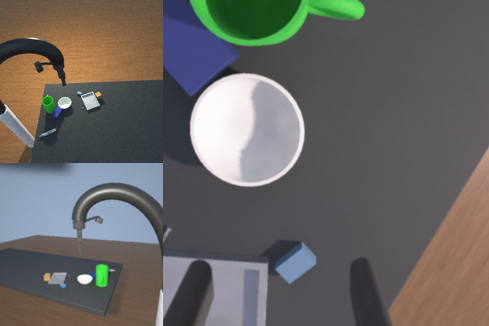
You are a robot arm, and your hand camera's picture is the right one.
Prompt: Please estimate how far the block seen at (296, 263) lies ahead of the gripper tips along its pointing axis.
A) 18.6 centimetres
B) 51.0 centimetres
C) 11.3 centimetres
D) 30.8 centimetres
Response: A) 18.6 centimetres

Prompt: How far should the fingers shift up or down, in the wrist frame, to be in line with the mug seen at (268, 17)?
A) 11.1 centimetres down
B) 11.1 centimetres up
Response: B) 11.1 centimetres up

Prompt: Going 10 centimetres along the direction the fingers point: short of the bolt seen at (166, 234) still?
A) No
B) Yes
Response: B) Yes

